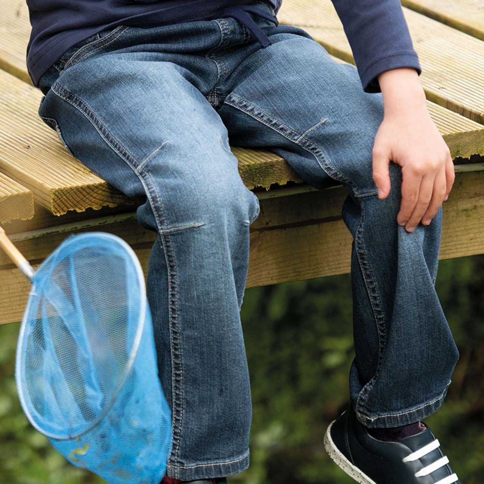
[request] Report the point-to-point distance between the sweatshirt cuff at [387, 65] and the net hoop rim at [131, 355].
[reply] 0.47 metres.
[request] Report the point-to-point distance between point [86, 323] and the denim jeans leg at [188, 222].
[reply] 0.14 metres.
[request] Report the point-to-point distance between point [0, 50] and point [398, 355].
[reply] 0.86 metres.
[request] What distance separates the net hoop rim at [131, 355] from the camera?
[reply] 1.08 metres.
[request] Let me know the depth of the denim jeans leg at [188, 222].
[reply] 1.24 metres.
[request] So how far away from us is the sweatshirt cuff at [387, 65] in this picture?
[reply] 1.35 metres.
